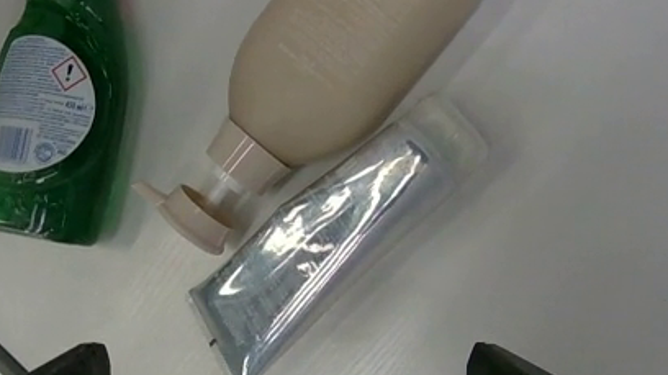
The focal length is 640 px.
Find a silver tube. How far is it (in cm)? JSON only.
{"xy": [324, 236], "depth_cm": 34.8}
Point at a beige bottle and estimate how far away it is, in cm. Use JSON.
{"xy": [372, 5], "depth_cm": 32.2}
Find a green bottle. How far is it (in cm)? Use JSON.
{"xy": [54, 120], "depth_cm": 37.8}
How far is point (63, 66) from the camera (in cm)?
37.8
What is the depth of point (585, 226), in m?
0.352
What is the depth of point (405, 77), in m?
0.326
